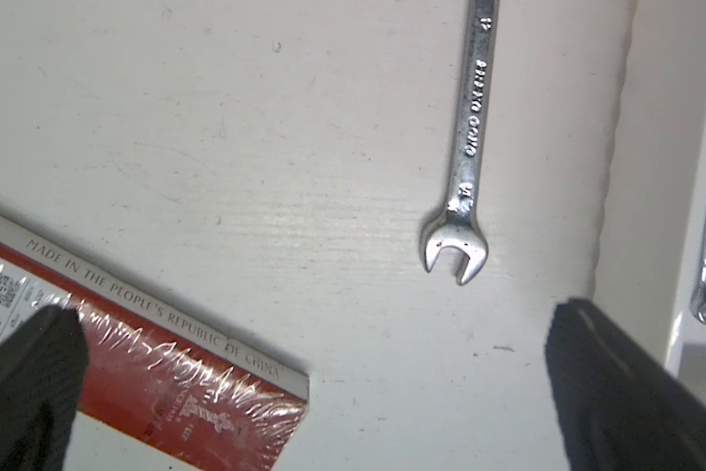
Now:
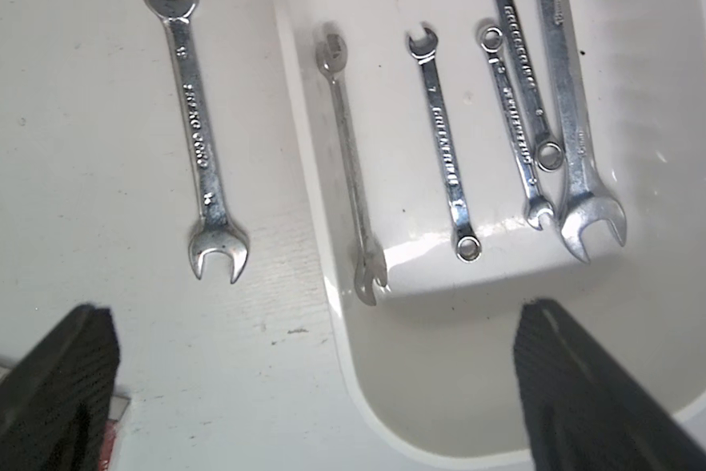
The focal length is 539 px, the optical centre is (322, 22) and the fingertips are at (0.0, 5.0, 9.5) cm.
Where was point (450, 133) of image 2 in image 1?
out of view
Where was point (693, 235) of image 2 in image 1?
out of view
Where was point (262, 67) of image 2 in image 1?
[556, 64]
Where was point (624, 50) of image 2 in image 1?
out of view
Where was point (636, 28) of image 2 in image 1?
out of view
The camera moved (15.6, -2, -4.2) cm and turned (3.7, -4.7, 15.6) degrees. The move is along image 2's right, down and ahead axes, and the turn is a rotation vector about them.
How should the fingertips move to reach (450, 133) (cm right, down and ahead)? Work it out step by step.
Same point in image 1: out of view, so can't triangulate
Depth by eye ≈ 27.0 cm
Right of the camera ≈ 6.4 cm
Down from the camera ≈ 5.2 cm
Offset = (right, down, depth) - fingertips = (6.4, 5.2, 27.0) - (0.0, 5.0, 9.5) = (6.4, 0.2, 17.5) cm
Between the fingers? no
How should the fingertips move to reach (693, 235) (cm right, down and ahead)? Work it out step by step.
Same point in image 1: out of view, so can't triangulate
Depth by eye ≈ 23.3 cm
Right of the camera ≈ 16.1 cm
Down from the camera ≈ 8.6 cm
Offset = (right, down, depth) - fingertips = (16.1, 8.6, 23.3) - (0.0, 5.0, 9.5) = (16.1, 3.6, 13.8) cm
Between the fingers? no
